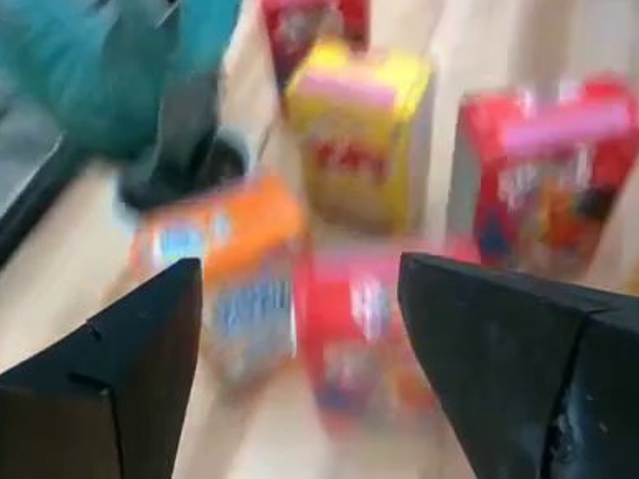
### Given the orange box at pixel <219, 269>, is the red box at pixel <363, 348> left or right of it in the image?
right

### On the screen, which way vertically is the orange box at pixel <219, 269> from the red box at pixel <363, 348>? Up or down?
up

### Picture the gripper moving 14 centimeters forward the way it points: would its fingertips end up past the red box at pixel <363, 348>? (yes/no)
yes

